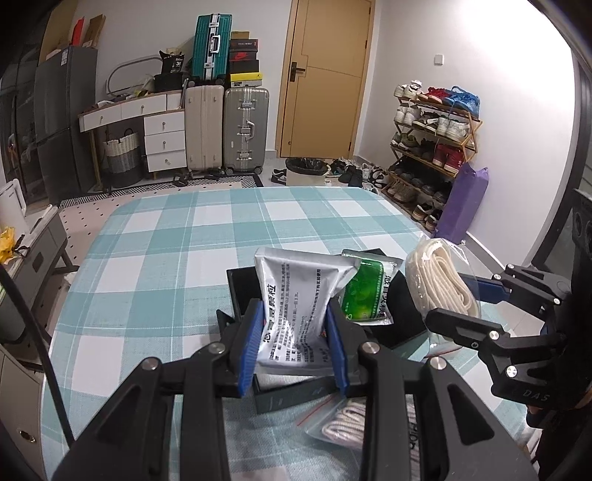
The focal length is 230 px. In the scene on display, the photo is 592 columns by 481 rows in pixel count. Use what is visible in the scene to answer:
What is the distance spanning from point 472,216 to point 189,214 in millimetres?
1588

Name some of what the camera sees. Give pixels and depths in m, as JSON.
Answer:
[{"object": "shoe rack", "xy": [429, 148], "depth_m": 1.306}, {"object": "open black box", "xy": [241, 285], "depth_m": 0.216}, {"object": "teal checked tablecloth", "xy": [166, 259], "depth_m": 0.304}, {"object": "silver printed sachet", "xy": [296, 292], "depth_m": 0.126}, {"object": "green sachet", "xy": [364, 292], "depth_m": 0.219}]

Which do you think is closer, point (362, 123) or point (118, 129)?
point (118, 129)

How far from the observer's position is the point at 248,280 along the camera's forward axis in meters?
0.218

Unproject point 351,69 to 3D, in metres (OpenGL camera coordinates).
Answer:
(0.599, 1.876, -1.823)

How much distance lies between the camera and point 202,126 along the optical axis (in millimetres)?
1457

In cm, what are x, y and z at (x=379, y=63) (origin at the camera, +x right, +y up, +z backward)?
(90.5, 195.1, -171.1)

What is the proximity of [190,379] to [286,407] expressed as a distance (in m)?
0.147

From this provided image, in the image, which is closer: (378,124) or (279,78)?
(279,78)

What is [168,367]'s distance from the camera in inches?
2.63

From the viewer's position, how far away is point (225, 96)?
1.378 meters

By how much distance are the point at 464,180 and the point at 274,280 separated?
1405mm

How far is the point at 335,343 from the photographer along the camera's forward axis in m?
0.087

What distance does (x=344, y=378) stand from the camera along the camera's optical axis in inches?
2.70

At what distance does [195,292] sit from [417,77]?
2207 millimetres

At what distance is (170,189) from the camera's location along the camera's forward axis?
1.496 m

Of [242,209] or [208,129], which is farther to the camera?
[208,129]

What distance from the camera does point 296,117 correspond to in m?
2.055
